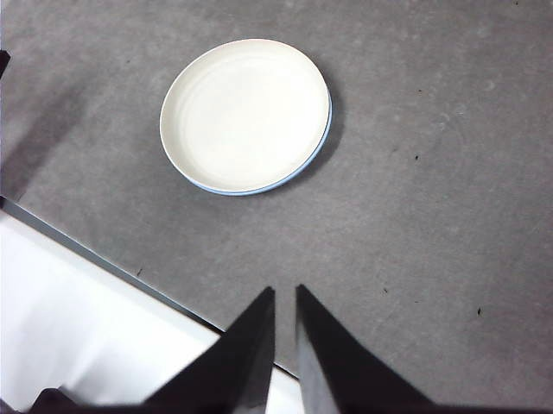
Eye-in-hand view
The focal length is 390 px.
**Of the surface at (91,47) and the surface at (193,90), which is a longer way from the camera?**
the surface at (91,47)

**Is the surface at (46,22) more distant from the camera than 0.28 metres? True or false?**
true

**What depth would a depth sensor at the camera report for the surface at (155,196)? Measure in meters.**
0.474 metres

**In this photo, does the surface at (409,307) lie less than 0.6 metres from the point the shot was taken from? True or false?**
true

**How far do you reckon the surface at (439,167) is from the surface at (193,90)? Measure in meters.**
0.313 metres

